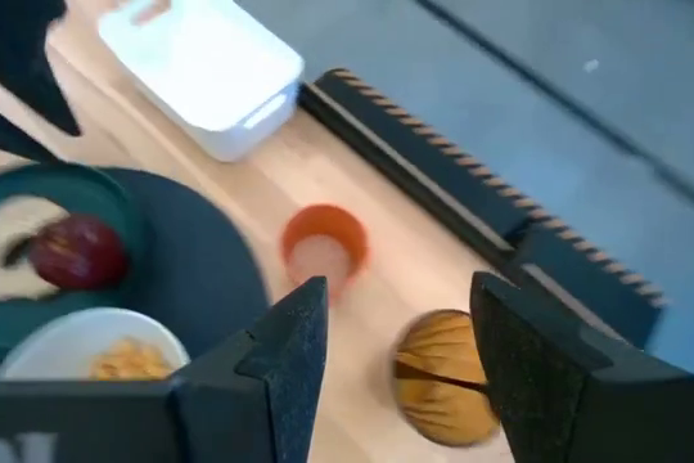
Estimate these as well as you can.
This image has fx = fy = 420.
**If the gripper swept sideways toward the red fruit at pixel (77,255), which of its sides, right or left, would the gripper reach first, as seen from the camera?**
right

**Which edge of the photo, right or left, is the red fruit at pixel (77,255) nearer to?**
left

